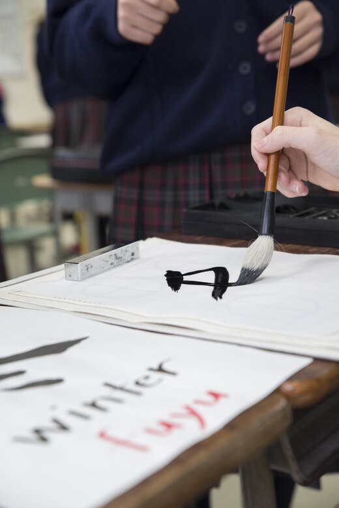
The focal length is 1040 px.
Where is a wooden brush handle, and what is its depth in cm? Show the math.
Pixel: (280, 97)
Endpoints: (270, 189), (289, 15)
Apparent span = sqrt((289 - 270)^2 + (189 - 15)^2) = 175 px
Real span: about 16.5 cm
Depth = focal length * real span / apparent span = 1040 * 16.5 / 175 = 98.1 cm
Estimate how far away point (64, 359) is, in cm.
75.1
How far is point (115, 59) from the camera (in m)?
1.30
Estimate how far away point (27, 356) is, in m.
0.76
